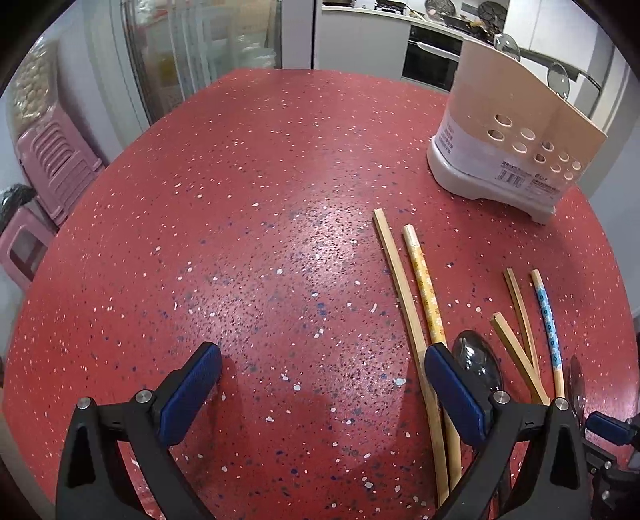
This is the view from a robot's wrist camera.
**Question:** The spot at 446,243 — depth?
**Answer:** About 15.8 cm.

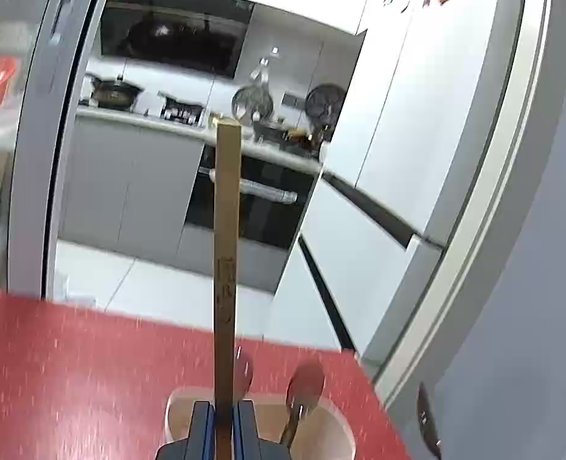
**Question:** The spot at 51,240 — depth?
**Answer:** About 53.5 cm.

